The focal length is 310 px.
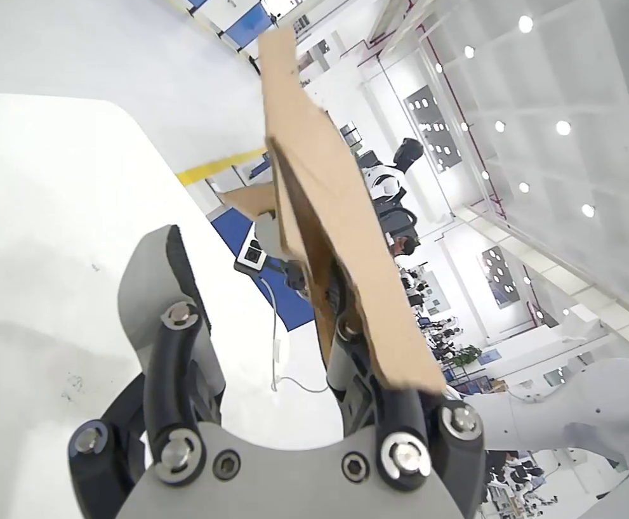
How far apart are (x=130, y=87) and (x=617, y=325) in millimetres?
10510

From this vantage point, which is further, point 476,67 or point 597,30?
point 476,67

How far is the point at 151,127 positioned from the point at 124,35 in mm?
944

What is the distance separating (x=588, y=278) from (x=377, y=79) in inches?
300.52

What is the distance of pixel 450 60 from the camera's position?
7.649 m

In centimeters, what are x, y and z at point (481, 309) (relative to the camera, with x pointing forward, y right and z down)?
(858.1, 453.9, 137.1)

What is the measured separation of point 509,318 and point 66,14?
1025.6cm

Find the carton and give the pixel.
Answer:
[330,229]

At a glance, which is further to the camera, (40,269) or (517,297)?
(517,297)

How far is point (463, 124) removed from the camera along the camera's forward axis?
8.084m

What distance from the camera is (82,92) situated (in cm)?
143.7

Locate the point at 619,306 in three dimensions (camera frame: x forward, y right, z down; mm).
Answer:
(7606, 7560, 1167)

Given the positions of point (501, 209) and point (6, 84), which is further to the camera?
point (501, 209)

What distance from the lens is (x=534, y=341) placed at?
26.788 ft

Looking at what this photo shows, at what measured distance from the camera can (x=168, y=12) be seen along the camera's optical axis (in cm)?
334.3

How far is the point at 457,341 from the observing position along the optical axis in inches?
345.71

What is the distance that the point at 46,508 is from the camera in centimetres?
19.4

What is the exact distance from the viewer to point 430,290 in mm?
8615
